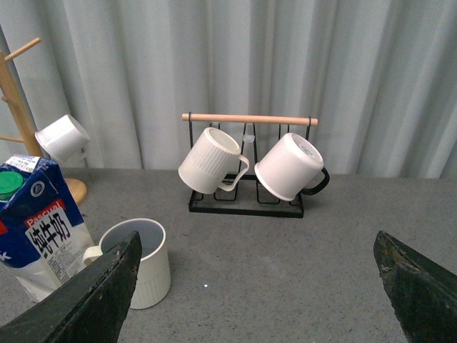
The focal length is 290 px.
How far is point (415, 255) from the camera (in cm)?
8.3
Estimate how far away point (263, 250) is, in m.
0.479
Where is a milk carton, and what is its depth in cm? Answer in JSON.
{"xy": [45, 237], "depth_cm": 31.3}
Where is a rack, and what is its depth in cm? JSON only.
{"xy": [250, 199], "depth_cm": 60.1}
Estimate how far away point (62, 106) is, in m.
0.632
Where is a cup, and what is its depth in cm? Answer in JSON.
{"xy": [215, 153], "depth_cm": 47.8}
